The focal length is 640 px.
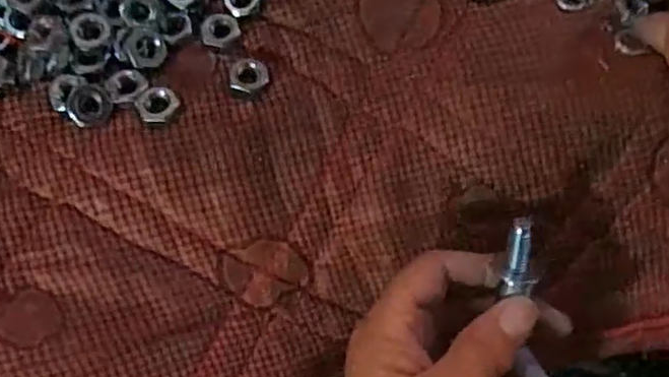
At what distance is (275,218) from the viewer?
0.902 ft

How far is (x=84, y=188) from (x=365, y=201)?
11.6cm

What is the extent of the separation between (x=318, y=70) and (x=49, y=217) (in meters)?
0.126

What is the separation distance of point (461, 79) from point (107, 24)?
0.152 metres

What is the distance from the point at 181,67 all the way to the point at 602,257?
206mm

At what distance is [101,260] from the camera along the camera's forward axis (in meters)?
0.262

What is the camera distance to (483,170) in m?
0.274

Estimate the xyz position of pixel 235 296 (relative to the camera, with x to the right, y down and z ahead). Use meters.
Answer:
(-0.043, 0.047, 0.281)

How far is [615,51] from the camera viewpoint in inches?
10.64

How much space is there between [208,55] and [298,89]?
42 millimetres

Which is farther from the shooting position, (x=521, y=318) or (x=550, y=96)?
(x=550, y=96)

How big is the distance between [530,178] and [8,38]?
0.229 meters

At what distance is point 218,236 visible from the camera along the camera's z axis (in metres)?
0.273

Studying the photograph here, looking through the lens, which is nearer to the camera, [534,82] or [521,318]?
[521,318]

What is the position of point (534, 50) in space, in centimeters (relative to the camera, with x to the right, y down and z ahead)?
(8.7, -6.0, 27.3)

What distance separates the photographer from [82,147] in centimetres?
26.6

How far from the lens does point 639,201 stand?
275 mm

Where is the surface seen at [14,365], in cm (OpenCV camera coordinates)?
(-12.2, 6.8, 24.9)

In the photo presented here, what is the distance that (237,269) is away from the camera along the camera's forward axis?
10.96 inches

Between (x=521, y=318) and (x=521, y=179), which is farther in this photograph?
(x=521, y=179)

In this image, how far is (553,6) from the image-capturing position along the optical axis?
277 mm
